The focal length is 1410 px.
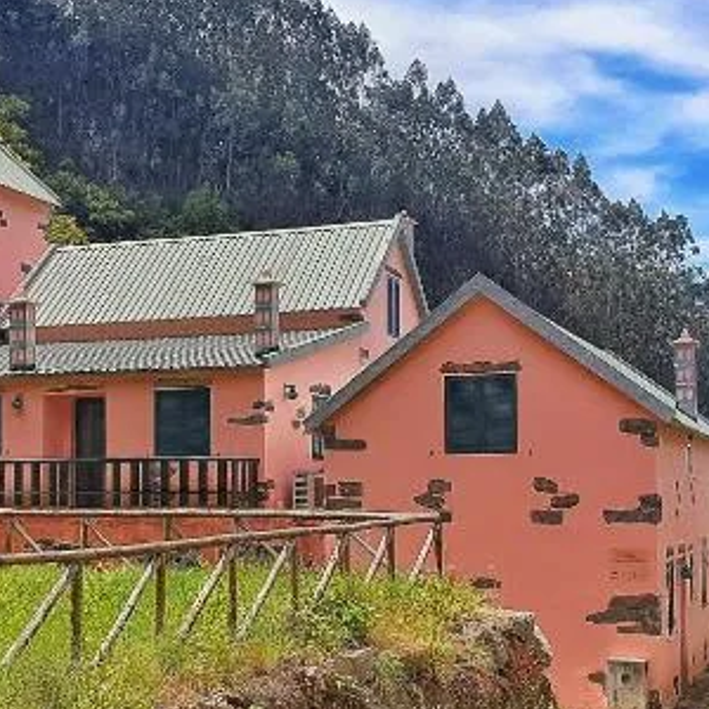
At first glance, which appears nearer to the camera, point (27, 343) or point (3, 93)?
point (27, 343)

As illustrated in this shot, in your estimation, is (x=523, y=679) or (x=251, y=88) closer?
(x=523, y=679)

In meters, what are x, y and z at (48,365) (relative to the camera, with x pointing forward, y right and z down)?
(28.26, -6.20, 0.21)

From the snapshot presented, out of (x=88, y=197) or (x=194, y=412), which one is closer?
(x=194, y=412)

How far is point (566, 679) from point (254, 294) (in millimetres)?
11723

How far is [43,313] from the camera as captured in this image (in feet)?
108

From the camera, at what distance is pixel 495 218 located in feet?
249

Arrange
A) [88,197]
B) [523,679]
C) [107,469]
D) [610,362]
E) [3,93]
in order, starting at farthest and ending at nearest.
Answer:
1. [3,93]
2. [88,197]
3. [107,469]
4. [610,362]
5. [523,679]

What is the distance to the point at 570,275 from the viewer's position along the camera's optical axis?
2897 inches

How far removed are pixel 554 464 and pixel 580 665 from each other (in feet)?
10.0

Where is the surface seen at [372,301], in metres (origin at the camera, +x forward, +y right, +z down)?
(31.99, 0.39, -1.19)

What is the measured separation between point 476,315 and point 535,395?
1586mm

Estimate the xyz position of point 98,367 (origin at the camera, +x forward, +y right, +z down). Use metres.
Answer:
(27.42, -5.03, 0.25)

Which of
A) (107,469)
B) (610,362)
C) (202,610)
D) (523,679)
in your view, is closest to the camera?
(202,610)

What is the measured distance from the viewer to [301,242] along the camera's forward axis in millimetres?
34463

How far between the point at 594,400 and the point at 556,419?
25.0 inches

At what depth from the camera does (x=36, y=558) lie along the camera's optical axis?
9.33 meters

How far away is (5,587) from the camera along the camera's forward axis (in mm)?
14733

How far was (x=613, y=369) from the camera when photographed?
2157cm

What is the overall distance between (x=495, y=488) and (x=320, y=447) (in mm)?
3412

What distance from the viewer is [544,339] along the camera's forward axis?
2183 centimetres

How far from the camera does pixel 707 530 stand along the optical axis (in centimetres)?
2692

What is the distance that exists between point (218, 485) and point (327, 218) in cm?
4971
